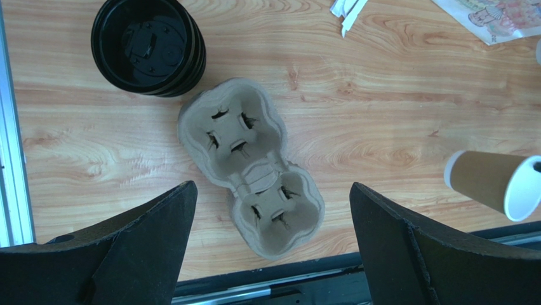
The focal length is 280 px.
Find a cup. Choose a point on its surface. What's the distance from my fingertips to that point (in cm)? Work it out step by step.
Where the fingertips would meet: at (272, 189), depth ≈ 14.9 cm
Cup: at (496, 178), depth ≈ 35.0 cm
Ahead = object depth - fingertip depth = 35.0 - 14.9 = 20.1 cm
Right of the fingertips ≈ 28.8 cm
Down from the fingertips ≈ 1.2 cm
Total distance = √(ahead² + right² + down²) = √(20.1² + 28.8² + 1.2²) = 35.1 cm
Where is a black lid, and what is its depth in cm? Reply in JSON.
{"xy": [149, 53], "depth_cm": 24.7}
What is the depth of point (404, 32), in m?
0.43
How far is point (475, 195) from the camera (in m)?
0.38
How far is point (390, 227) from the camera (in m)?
0.10
